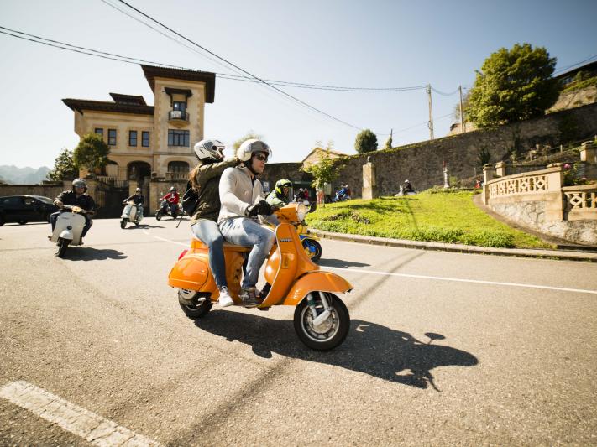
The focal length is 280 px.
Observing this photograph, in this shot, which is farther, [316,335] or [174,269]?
[174,269]

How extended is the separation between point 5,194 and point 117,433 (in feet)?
123

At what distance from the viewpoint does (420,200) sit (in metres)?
17.1

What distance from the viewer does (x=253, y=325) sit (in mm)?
3271

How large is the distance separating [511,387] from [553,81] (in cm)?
4281

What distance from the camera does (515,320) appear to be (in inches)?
129

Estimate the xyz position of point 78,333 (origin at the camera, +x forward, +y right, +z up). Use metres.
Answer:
(2.98, -2.27, -1.14)

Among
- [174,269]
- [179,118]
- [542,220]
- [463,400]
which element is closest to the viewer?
[463,400]

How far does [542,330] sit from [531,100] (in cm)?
3851

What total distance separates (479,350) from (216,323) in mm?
2777

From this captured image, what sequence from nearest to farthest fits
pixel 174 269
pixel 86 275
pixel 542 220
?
pixel 174 269, pixel 86 275, pixel 542 220

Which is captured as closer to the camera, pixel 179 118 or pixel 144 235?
pixel 144 235

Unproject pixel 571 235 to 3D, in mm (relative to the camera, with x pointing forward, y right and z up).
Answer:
(9009, 9095, -394)

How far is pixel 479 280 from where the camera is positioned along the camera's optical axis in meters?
5.10

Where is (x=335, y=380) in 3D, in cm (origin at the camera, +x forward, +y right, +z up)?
(216, 29, -122)

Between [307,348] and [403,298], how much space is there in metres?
2.00

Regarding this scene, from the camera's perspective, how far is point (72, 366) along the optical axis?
2374mm

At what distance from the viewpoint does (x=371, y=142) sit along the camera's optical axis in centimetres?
4785

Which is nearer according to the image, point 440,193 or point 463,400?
point 463,400

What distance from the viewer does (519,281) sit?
16.6ft

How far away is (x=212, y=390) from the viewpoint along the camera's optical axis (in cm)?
205

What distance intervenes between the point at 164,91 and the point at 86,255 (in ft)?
122

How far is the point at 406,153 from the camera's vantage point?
33.9m
